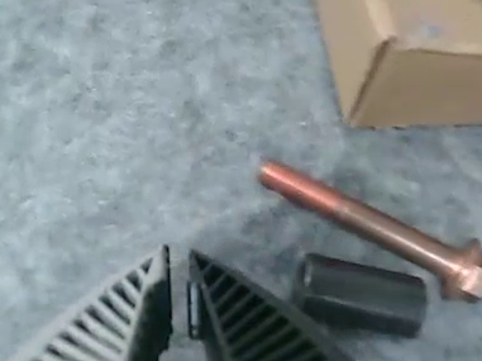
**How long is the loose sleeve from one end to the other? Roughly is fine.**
3 cm

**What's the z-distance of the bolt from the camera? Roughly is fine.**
16 cm

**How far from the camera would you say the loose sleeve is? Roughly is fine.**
15 cm

